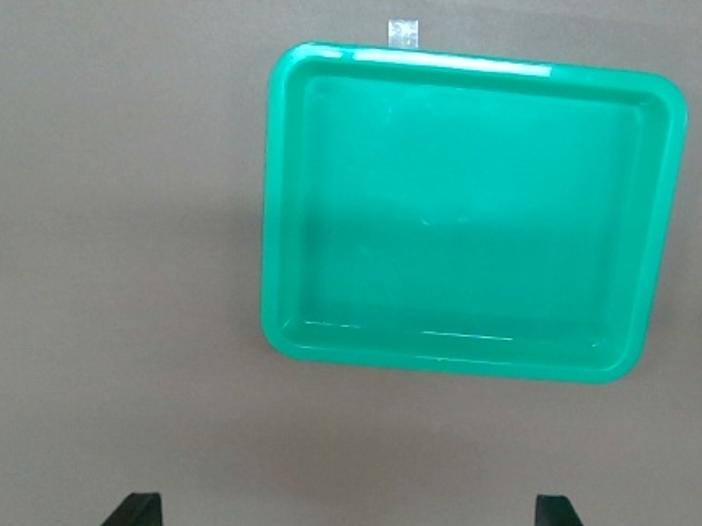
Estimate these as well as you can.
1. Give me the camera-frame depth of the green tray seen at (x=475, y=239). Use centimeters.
55.4
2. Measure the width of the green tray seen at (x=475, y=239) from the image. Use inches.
13.1
